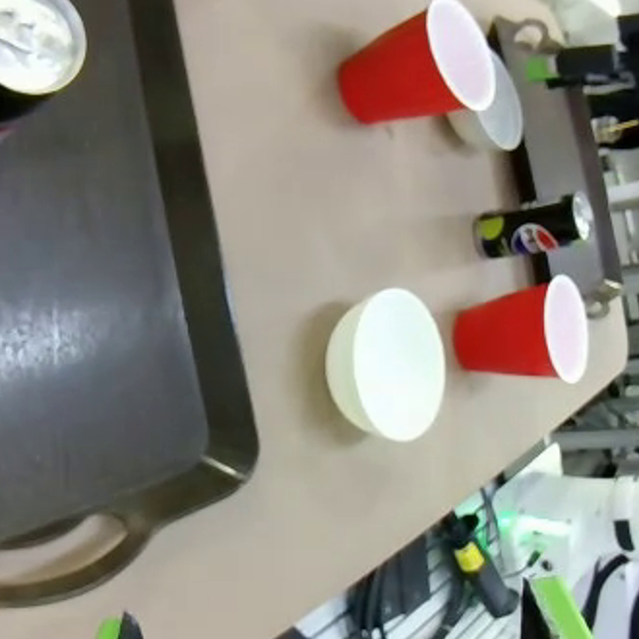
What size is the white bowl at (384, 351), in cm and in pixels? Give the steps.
Physical size ≈ 11.4 cm
Edge pixels: (385, 289), (385, 438)
Size in pixels = 438 - 289 = 149 px
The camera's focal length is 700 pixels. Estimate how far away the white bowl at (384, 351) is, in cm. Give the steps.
Depth = focal length × physical size / size in pixels = 700 × 11.4 / 149 = 53.6 cm
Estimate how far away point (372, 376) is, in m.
0.529
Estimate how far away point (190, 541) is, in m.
0.454
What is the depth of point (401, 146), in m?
0.665
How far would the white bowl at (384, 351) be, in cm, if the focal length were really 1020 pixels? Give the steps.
Depth = focal length × physical size / size in pixels = 1020 × 11.4 / 149 = 78.0 cm
